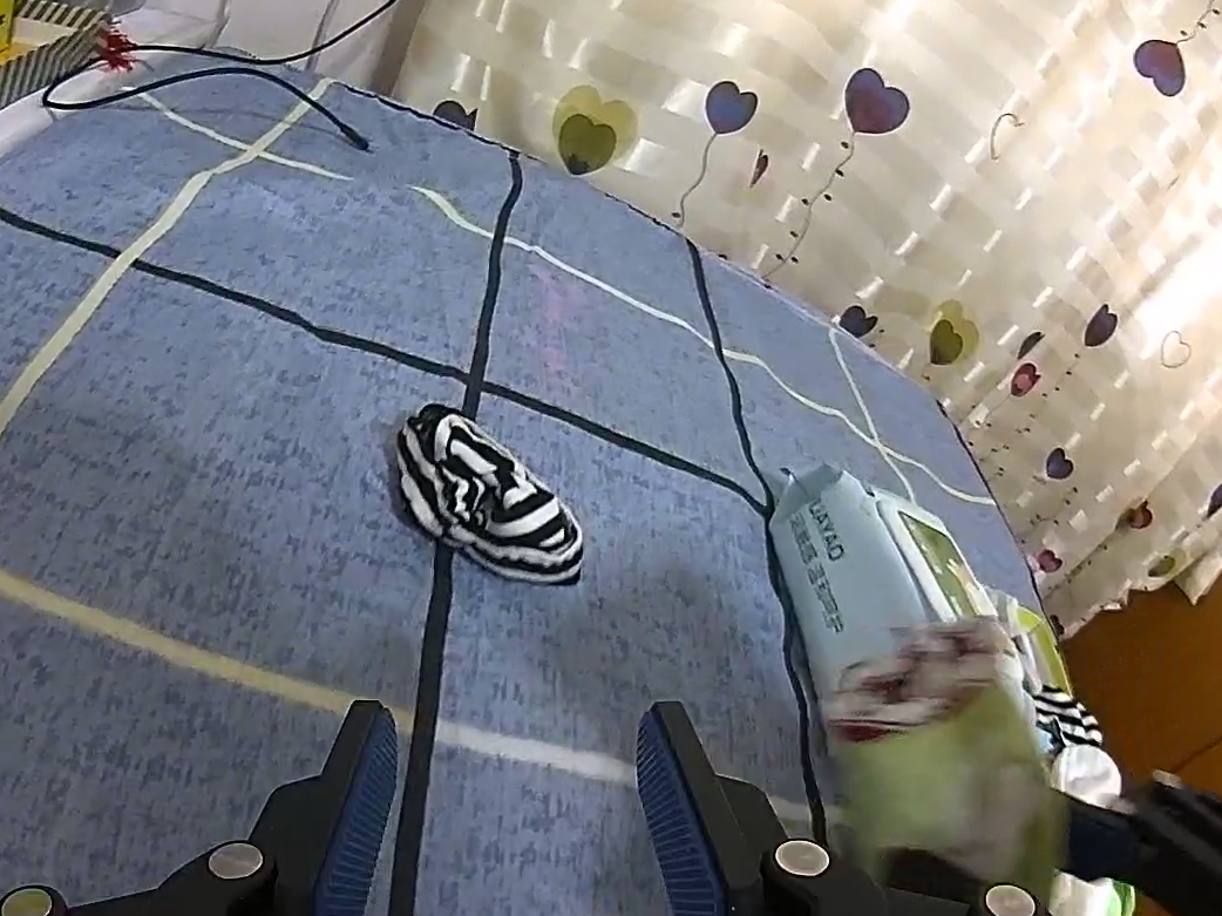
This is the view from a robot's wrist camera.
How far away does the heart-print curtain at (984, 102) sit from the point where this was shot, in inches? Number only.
18.1
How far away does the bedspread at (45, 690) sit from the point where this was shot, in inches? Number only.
6.2
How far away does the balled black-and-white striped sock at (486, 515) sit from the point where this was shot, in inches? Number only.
9.4
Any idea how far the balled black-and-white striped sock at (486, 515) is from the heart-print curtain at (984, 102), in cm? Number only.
62.8
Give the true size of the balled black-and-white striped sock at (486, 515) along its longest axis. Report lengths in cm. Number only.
8.1
